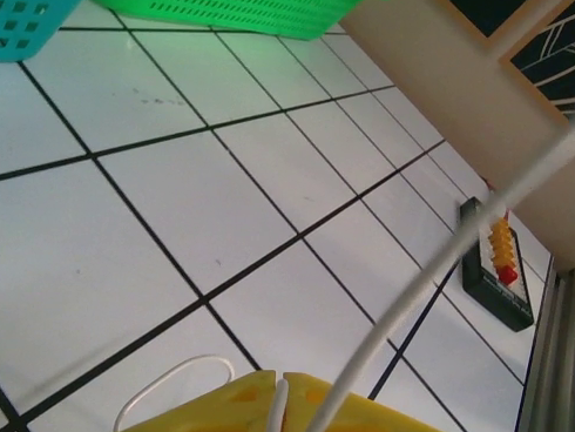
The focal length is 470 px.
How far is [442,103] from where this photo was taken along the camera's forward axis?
26.90 inches

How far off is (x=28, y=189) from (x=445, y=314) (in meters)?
0.30

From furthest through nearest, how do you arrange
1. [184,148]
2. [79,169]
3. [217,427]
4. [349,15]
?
[349,15] > [184,148] > [79,169] > [217,427]

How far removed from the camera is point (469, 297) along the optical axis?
1.331 ft

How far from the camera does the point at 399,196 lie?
1.450ft

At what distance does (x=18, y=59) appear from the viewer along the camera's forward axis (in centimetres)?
25.0

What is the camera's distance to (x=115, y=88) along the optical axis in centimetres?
29.3

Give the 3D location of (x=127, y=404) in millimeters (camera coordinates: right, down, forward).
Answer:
(-64, 75, 180)

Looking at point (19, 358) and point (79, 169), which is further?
point (79, 169)

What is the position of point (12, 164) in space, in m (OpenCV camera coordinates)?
(-0.131, -0.024, 0.215)

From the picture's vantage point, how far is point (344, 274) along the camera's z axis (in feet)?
1.05

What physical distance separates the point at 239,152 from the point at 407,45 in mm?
459

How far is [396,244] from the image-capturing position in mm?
385

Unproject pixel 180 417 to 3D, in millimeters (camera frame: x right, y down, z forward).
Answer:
(-17, 32, 71)

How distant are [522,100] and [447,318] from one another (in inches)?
15.93

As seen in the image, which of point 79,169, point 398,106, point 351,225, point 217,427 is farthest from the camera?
point 398,106

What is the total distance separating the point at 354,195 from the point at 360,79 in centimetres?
24.0

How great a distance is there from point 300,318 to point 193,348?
75mm

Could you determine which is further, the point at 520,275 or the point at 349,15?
the point at 349,15

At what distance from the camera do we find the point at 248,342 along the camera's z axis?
0.773ft

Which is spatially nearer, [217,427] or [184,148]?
[217,427]

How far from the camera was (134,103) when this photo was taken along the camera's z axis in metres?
0.29

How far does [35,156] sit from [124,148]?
5.2 cm
